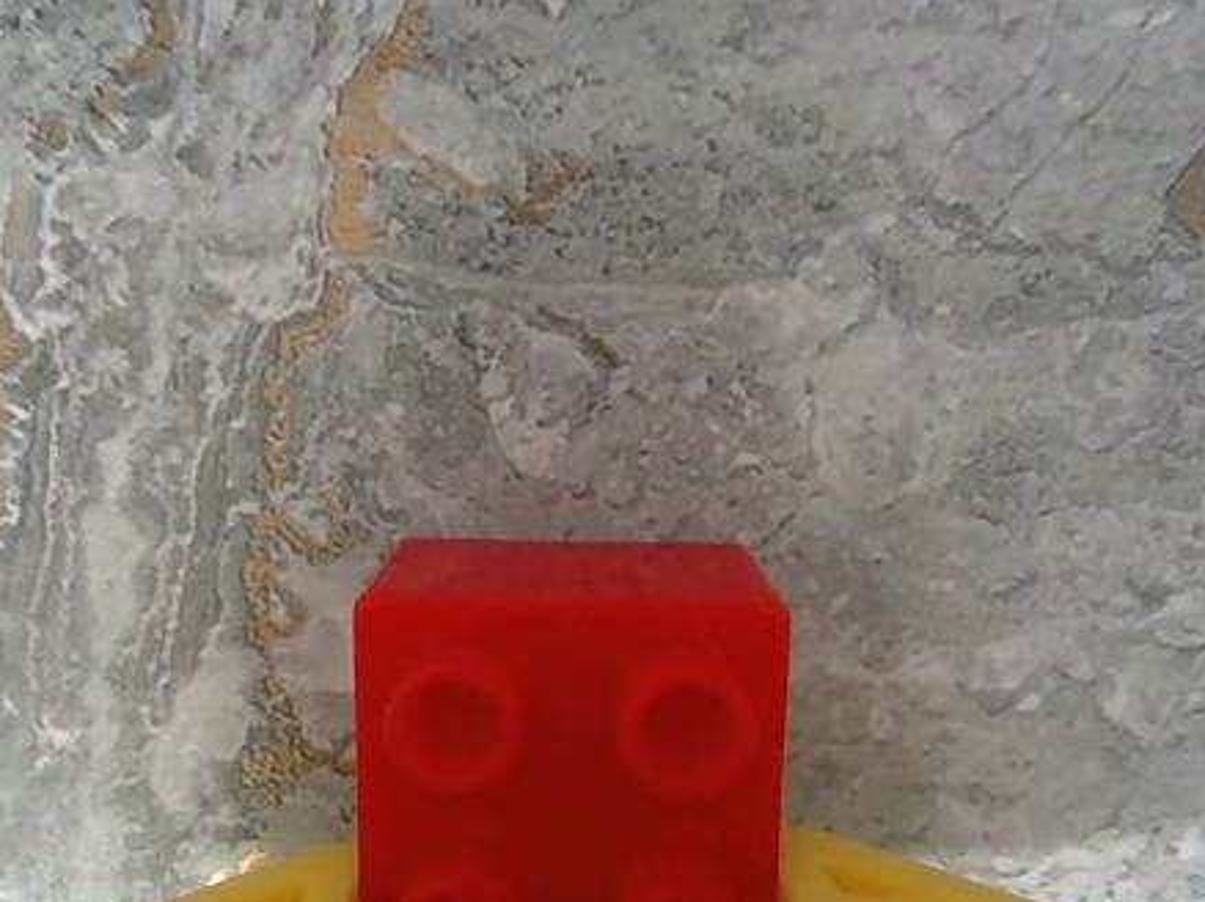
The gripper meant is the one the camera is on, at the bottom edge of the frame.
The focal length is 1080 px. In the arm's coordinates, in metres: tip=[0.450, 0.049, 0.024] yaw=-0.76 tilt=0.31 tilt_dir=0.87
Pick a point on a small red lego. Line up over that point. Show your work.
Small red lego: pixel (570, 705)
Where the gripper would land: (566, 886)
Gap right in the picture ≈ 0.002 m
Gap up in the picture ≈ 0.021 m
Picture right, in the arm's axes = (cos(yaw), sin(yaw)) = (cos(-0.76), sin(-0.76)) = (0.725, -0.689)
Picture up, in the arm's axes = (-sin(yaw), cos(yaw)) = (0.689, 0.725)
Move = gap right × picture right + gap up × picture up = 0.002 × (0.725, -0.689) + 0.021 × (0.689, 0.725) = (0.016, 0.014) m
Target = tip + move = (0.450, 0.049) + (0.016, 0.014) = (0.466, 0.063) m
Distance to move = √(0.016² + 0.014²) = 0.021 m
Lined up before the move (within 0.02 m)? 0.021 ≥ 0.02, so no
